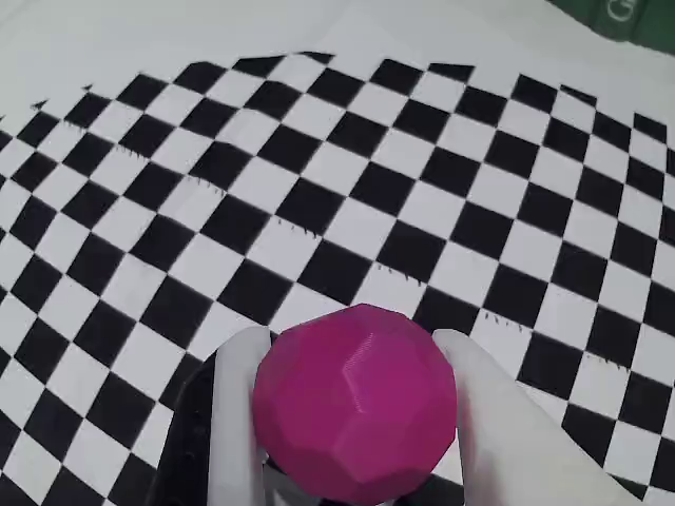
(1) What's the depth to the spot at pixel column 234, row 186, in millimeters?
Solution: It's roughly 211 millimeters from the lens.
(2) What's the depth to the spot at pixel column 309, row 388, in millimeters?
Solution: It's roughly 80 millimeters from the lens.
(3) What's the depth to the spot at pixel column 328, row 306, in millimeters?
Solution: It's roughly 191 millimeters from the lens.
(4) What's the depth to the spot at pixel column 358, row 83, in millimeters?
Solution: It's roughly 245 millimeters from the lens.
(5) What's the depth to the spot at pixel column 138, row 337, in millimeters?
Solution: It's roughly 177 millimeters from the lens.
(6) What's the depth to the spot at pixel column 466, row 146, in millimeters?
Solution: It's roughly 231 millimeters from the lens.
